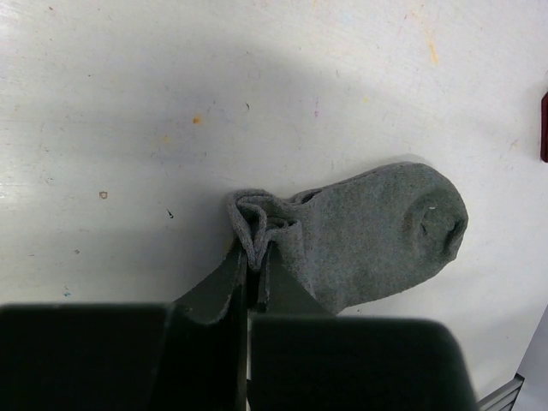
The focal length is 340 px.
Question: distance camera the spot at <311, 158>
Report lengths in centimetres. Digits only.
Answer: 16.5

Question: From the camera's point of view, is the spot at <473, 334> more than 80 cm away? True or false?
Answer: false

Question: camera to the grey sock @ <378, 232> distance pls
Report lengths in centimetres. Digits only.
Answer: 19.6

Question: how far away is the spot at <537, 243> from the camera in this shot
Report lengths in centimetres. Digits only.
Answer: 38.2

Question: Estimate the camera's range to the spot at <170, 198>. Report lengths in centimetres. Digits only.
Answer: 13.3

Question: camera to the spot at <399, 213> distance pls
Report lengths in centimetres. Digits only.
Answer: 20.0

Question: Checking: how far is the spot at <327, 96> from my camera right now in centimetres? Digits only.
Answer: 15.8

Question: How much distance separates the camera from the spot at <421, 25> in centimetres? Digits only.
Answer: 17.5

